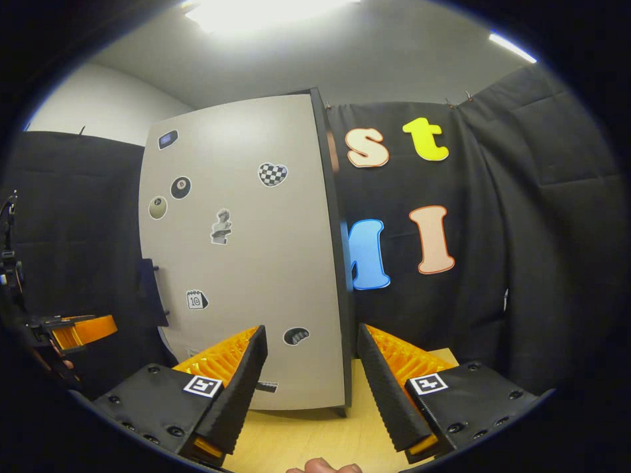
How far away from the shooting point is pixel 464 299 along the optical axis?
69.6 cm

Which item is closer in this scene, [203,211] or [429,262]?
[203,211]

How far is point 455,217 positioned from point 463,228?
66 millimetres

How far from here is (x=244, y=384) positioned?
0.250 feet

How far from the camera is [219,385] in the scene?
6.1cm

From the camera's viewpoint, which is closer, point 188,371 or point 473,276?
point 188,371

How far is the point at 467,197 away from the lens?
2.409 ft

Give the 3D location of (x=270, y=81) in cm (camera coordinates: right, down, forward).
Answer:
(-30.0, -123.1, 107.8)

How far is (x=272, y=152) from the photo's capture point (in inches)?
11.87

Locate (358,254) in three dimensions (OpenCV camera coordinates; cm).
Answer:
(16.3, 7.4, 77.5)

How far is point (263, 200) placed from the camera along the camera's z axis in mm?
305

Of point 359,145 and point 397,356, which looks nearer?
point 397,356

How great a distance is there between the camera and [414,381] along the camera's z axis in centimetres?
6.3

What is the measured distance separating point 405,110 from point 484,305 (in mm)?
1100

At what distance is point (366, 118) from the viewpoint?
842 millimetres

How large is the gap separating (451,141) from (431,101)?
34.3cm

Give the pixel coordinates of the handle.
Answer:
[150, 299]

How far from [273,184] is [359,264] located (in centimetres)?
56.1
